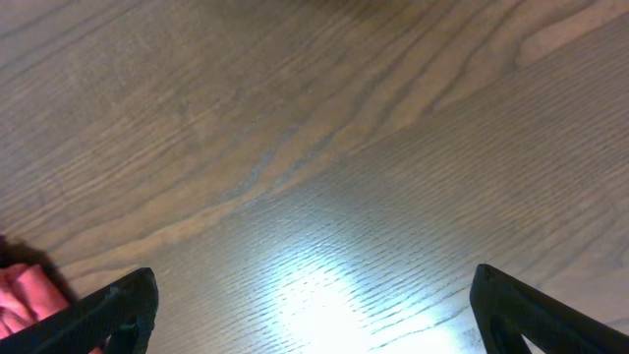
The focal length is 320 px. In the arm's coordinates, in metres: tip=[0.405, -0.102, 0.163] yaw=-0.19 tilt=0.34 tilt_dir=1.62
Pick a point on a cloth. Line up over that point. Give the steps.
Cloth: at (31, 299)
Going straight down, the gripper lands at: (330, 196)
Error right in the image ~ -0.272 m
Error up in the image ~ -0.099 m
Image right, in the arm's axes = (cos(yaw), sin(yaw)) = (cos(-0.19), sin(-0.19)) = (0.982, -0.189)
Image up, in the arm's axes = (-sin(yaw), cos(yaw)) = (0.189, 0.982)
Move = error right * image right + error up * image up = -0.272 * (0.982, -0.189) + (-0.099) * (0.189, 0.982) = (-0.286, -0.046) m
Goal = tip + move = (0.405, -0.102) + (-0.286, -0.046) = (0.119, -0.148) m
Distance to move = sqrt((-0.286)**2 + (-0.046)**2) = 0.290 m
Already lined up (within 0.02 m)? 0.290 >= 0.02, so no
